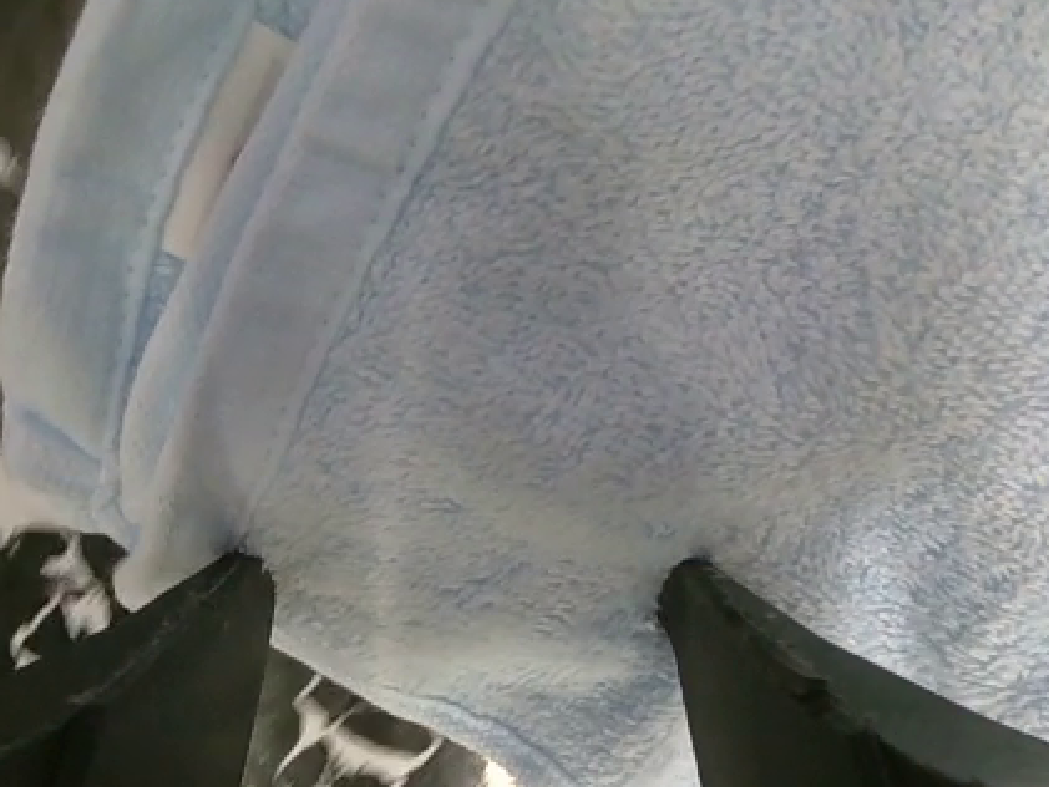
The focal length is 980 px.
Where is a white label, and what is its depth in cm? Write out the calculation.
Pixel: (242, 95)
Opposite edges: (166, 250), (273, 34)
Span in pixels = sqrt((273 - 166)^2 + (250 - 34)^2) = 241 px
True span ≈ 3.1 cm
Distance = focal length * true span / span in pixels = 980 * 3.1 / 241 = 12.6 cm
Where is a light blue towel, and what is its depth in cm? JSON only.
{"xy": [786, 220], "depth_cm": 12.5}
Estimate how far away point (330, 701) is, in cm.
16.9
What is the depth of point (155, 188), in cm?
12.6
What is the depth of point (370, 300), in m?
0.13
